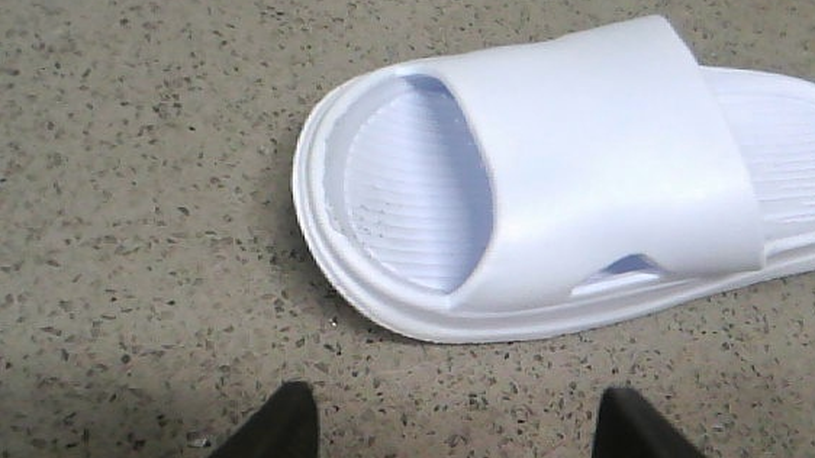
shift to point the jaws at the slipper at [586, 180]: 3.6 centimeters right; 1.6 centimeters up
end effector to the slipper at [586, 180] axial: 9.3 centimeters
